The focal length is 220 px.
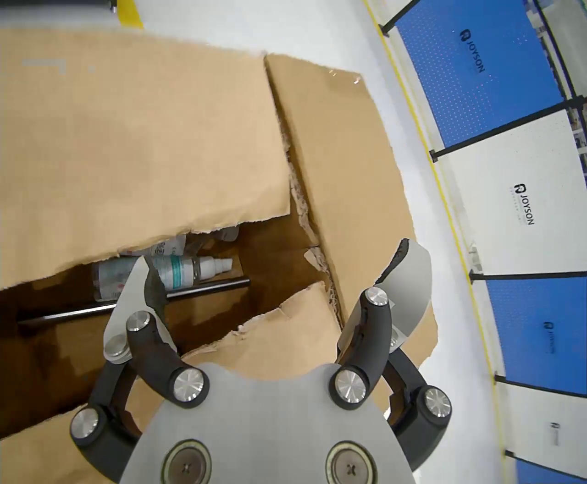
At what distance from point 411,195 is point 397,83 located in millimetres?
1167

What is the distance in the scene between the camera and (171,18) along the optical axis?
40.76 inches

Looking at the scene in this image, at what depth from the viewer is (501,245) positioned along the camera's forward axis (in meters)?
1.991

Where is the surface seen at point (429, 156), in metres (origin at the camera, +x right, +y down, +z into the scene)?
(1.576, -0.843, 2.122)

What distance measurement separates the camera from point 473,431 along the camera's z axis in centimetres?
200.5

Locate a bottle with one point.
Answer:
[183, 269]

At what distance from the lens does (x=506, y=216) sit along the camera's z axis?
1881 mm

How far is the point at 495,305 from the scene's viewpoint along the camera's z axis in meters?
2.193

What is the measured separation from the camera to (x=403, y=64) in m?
2.091

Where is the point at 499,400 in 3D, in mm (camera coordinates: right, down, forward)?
(2822, 2006, 2394)

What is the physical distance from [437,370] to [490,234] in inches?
56.37

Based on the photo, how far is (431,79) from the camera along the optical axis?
1.961m

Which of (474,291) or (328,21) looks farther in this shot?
(474,291)

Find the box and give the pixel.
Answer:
[138,137]

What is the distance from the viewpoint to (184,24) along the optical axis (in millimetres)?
1065

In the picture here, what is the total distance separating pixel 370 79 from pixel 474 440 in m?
3.704

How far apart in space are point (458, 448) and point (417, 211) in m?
2.249
